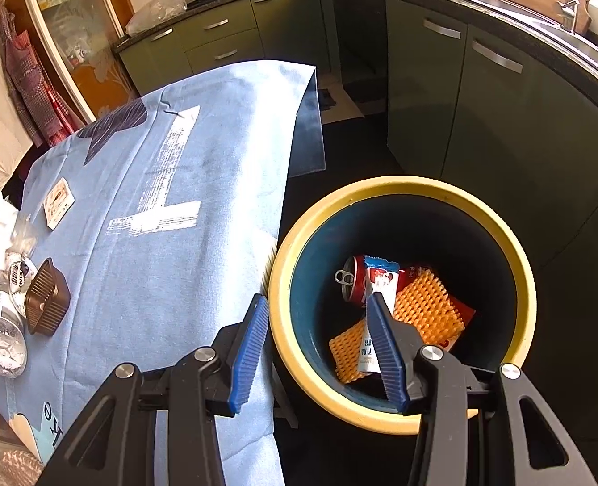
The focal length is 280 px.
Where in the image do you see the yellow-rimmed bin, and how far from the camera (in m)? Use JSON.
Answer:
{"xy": [516, 262], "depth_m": 0.190}

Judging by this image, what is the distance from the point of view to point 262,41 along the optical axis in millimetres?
1338

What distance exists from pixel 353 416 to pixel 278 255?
0.143m

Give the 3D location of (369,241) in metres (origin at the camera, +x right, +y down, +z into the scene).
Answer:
(0.080, -0.002, 0.305)

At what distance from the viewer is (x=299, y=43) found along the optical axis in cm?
138.3

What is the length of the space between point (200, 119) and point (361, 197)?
222 mm

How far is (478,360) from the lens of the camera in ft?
0.640

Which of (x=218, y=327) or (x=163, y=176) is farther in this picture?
(x=163, y=176)

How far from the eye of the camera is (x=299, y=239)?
244 mm

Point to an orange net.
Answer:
[423, 306]

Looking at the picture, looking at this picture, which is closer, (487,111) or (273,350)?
(273,350)

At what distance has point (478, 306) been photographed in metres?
0.240

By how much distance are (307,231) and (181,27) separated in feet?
5.512

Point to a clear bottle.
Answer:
(4,337)

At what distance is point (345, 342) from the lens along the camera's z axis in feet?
0.872

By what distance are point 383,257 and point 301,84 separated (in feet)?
0.941

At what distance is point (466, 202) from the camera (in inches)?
9.12

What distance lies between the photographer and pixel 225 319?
0.562 ft

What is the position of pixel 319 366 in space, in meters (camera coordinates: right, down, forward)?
(0.017, 0.107, 0.221)

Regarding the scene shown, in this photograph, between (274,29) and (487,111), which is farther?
(274,29)
